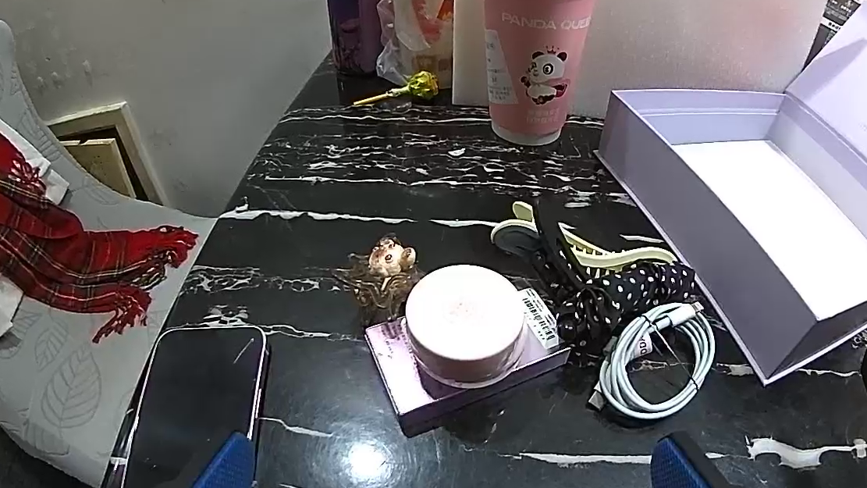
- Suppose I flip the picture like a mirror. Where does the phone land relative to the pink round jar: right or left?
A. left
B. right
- B.
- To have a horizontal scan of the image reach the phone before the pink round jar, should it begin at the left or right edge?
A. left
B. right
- A.
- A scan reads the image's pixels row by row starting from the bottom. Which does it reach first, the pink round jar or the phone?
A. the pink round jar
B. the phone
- B.
